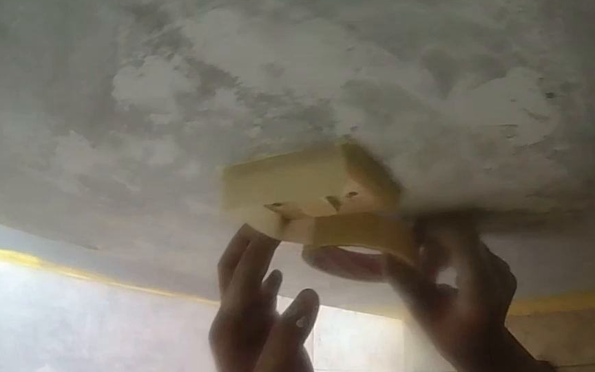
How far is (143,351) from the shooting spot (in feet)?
4.452

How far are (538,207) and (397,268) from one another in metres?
0.111

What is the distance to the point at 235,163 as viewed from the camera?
221 millimetres

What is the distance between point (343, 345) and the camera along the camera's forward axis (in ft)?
5.251

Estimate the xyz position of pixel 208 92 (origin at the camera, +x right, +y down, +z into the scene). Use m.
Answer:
(-0.035, -0.036, 0.158)

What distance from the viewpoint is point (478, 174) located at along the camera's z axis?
21.7 centimetres

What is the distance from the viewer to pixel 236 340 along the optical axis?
10.31 inches

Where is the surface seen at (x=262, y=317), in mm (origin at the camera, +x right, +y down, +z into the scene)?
(-25, 90, 281)

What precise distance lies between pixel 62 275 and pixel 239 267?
1102mm

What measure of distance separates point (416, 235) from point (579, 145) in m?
0.144

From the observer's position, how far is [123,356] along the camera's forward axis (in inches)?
50.31

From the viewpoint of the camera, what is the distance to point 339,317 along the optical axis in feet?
5.376

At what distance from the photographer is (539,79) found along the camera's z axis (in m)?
0.132

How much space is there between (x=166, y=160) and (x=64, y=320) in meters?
1.154

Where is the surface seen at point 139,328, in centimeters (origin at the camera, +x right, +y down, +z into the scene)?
(-57.1, 47.4, 135.8)

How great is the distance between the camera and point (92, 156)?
0.216 metres
